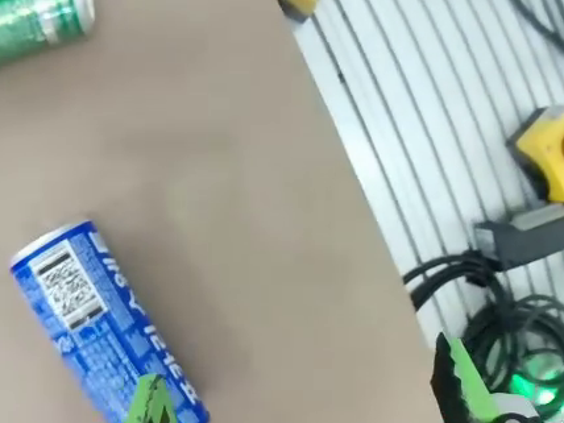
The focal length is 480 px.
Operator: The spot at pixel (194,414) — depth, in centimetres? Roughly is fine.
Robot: 24
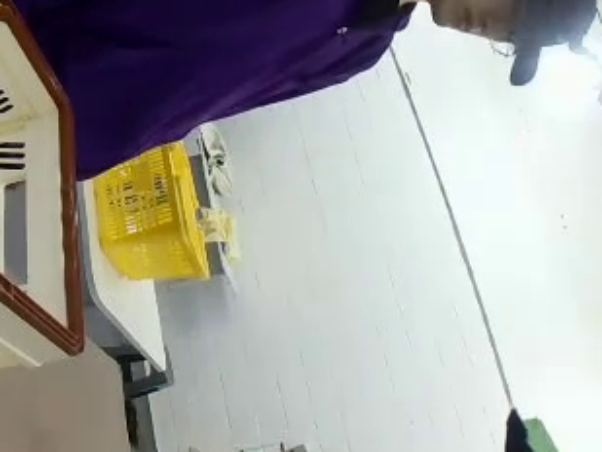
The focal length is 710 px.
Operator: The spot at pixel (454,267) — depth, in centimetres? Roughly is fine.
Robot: 466
